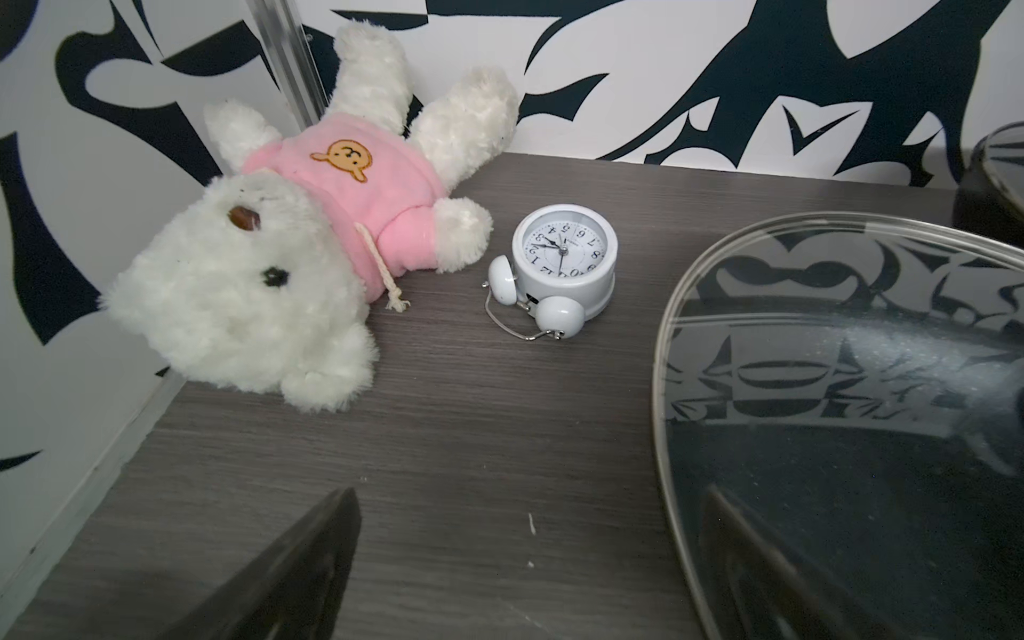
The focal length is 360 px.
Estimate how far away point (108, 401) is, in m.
0.252
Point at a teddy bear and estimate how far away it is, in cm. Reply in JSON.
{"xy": [250, 287], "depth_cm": 18.9}
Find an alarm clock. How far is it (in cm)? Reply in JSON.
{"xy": [556, 281], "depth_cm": 24.7}
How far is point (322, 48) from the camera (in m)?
0.389
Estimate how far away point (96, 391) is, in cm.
24.6
